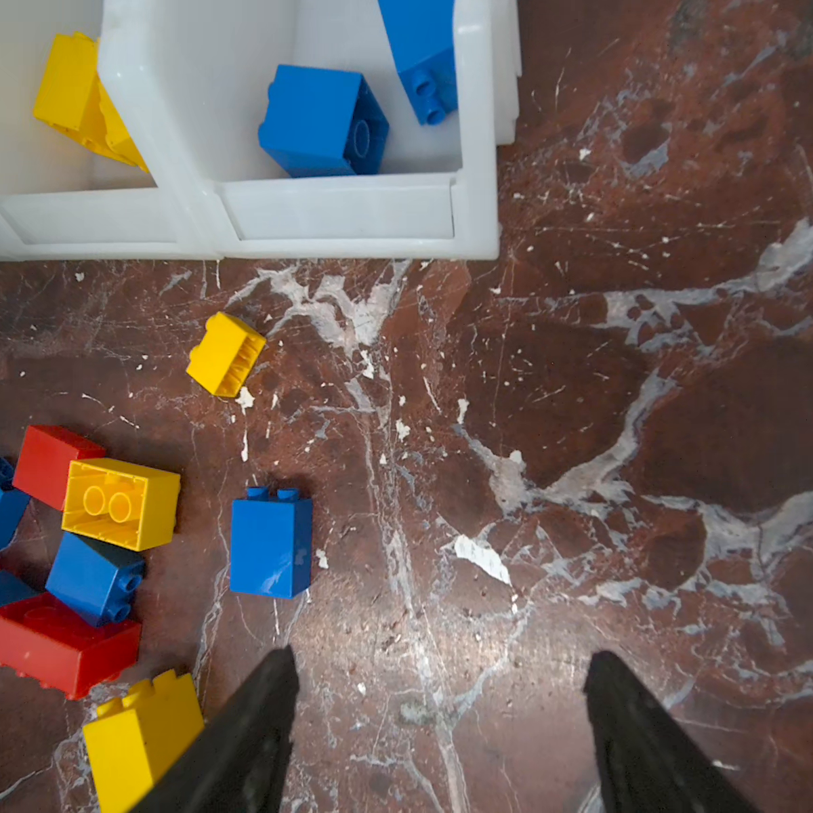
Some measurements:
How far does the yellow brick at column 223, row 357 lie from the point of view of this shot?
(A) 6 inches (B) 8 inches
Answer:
B
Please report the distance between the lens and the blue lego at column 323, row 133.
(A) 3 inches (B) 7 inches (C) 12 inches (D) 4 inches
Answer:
B
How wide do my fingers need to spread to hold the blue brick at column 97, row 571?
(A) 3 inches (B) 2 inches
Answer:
B
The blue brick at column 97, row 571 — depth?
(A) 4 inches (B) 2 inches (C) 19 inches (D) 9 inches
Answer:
D
